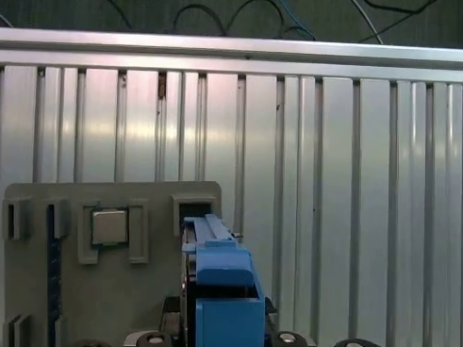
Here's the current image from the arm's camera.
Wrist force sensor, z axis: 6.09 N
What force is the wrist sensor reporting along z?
The wrist sensor reports 6.09 N along z.
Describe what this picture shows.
A blue gripper reaches in from the bottom next to a grey plate holding a small square silvery piece, with a ridged metal surface behind and some cables along the top.
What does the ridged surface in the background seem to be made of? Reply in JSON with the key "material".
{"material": "metal"}
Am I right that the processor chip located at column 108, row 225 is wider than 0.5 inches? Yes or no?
yes
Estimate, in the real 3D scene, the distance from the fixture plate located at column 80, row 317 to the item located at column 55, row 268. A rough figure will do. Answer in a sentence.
The fixture plate located at column 80, row 317 and the item located at column 55, row 268 are 2 inches apart.
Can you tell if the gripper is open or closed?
The gripper looks closed, with its blue fingers together.
